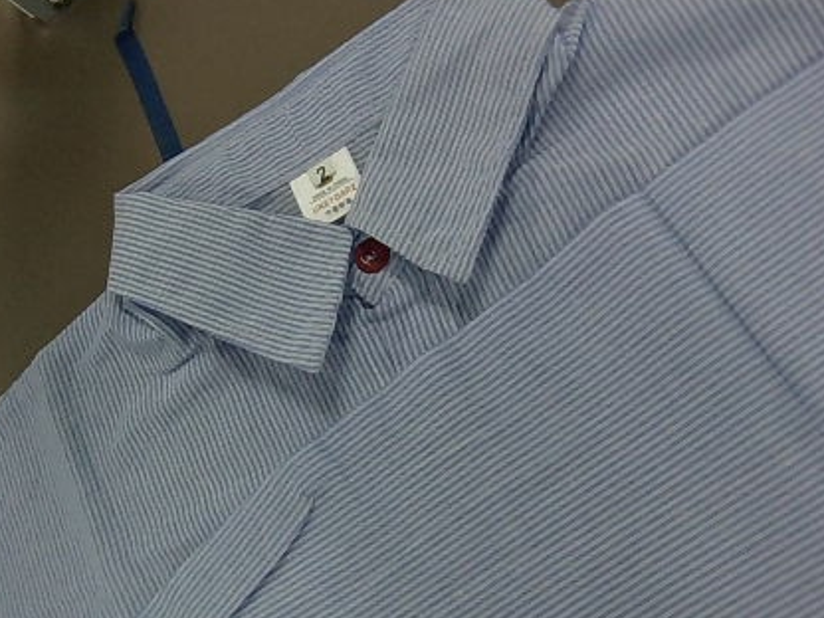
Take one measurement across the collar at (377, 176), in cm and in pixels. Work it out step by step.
Physical size ≈ 15.6 cm
Edge pixels: (174, 318), (540, 64)
Apparent size = √((540 − 174)² + (318 − 64)²) = 446 px
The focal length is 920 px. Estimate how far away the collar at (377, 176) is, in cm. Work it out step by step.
Depth = focal length × physical size / apparent size = 920 × 15.6 / 446 = 32.2 cm
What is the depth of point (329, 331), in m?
0.314
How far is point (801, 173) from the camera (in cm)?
27.4
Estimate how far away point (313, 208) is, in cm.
34.3
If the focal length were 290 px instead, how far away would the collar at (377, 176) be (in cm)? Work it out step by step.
Depth = focal length × physical size / apparent size = 290 × 15.6 / 446 = 10.1 cm
